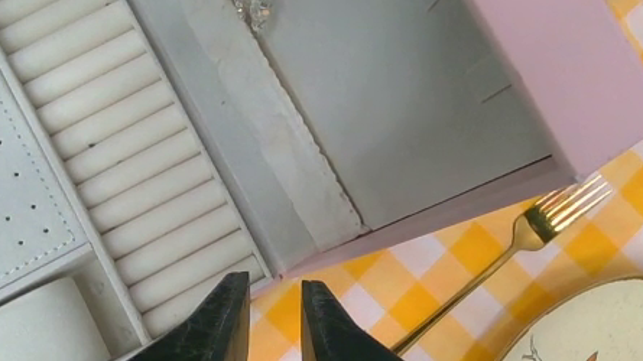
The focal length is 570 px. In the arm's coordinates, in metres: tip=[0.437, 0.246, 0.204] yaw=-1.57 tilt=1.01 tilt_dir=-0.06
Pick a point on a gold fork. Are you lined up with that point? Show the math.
Gold fork: at (567, 204)
Spot straight below the gripper: (252, 294)
Gap right in the picture ~ 0.192 m
Gap up in the picture ~ 0.057 m
Picture right, in the arm's axes = (cos(yaw), sin(yaw)) = (cos(-1.57), sin(-1.57)) = (0.001, -1.000)
Picture up, in the arm's axes = (-sin(yaw), cos(yaw)) = (1.000, 0.001)
Move = gap right * picture right + gap up * picture up = 0.192 * (0.001, -1.000) + 0.057 * (1.000, 0.001) = (0.057, -0.192) m
Goal = tip + move = (0.437, 0.246) + (0.057, -0.192) = (0.494, 0.054) m
Length of the move = sqrt(0.057**2 + (-0.192)**2) = 0.200 m
Lined up (within 0.02 m)? 0.200 >= 0.02, so no
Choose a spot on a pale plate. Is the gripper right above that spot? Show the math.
Pale plate: at (629, 327)
Spot straight below the gripper: (252, 294)
Gap right in the picture ~ 0.225 m
Gap up in the picture ~ -0.016 m
Picture right, in the arm's axes = (cos(yaw), sin(yaw)) = (cos(-1.57), sin(-1.57)) = (0.001, -1.000)
Picture up, in the arm's axes = (-sin(yaw), cos(yaw)) = (1.000, 0.001)
Move = gap right * picture right + gap up * picture up = 0.225 * (0.001, -1.000) + (-0.016) * (1.000, 0.001) = (-0.016, -0.225) m
Goal = tip + move = (0.437, 0.246) + (-0.016, -0.225) = (0.421, 0.021) m
Length of the move = sqrt((-0.016)**2 + (-0.225)**2) = 0.226 m
Lined up (within 0.02 m)? 0.226 >= 0.02, so no
